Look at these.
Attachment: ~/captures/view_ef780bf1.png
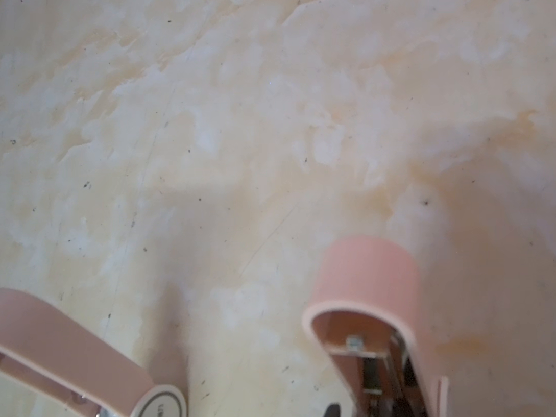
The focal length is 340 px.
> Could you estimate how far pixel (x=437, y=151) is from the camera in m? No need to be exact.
0.12
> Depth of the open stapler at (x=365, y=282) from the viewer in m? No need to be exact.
0.06
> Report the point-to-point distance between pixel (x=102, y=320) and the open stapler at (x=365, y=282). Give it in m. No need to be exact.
0.17
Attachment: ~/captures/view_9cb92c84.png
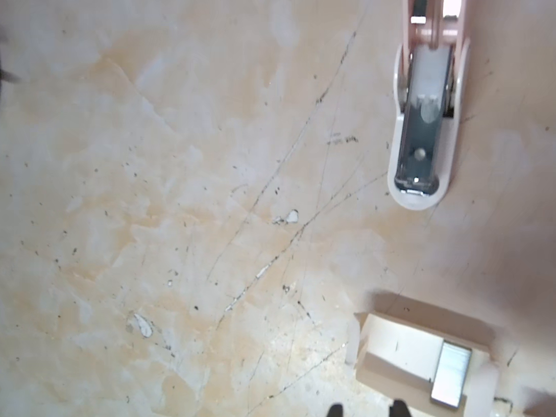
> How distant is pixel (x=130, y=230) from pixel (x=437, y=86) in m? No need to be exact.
0.20
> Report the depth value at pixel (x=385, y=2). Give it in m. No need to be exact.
0.16
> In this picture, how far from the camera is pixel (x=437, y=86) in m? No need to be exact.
0.13
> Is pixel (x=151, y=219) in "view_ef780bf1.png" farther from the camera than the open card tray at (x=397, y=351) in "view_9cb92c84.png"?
yes
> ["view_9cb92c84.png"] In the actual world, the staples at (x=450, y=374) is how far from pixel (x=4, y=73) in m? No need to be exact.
0.34
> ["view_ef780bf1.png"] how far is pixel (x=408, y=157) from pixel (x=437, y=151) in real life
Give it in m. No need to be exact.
0.01
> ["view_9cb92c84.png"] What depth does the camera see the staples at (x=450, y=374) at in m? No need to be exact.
0.13
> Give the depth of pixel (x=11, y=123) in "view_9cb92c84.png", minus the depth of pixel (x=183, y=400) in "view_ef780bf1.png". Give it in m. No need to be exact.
0.14
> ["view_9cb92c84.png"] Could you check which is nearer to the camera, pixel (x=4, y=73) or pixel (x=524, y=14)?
pixel (x=524, y=14)
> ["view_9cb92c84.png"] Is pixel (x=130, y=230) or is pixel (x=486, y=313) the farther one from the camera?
pixel (x=130, y=230)
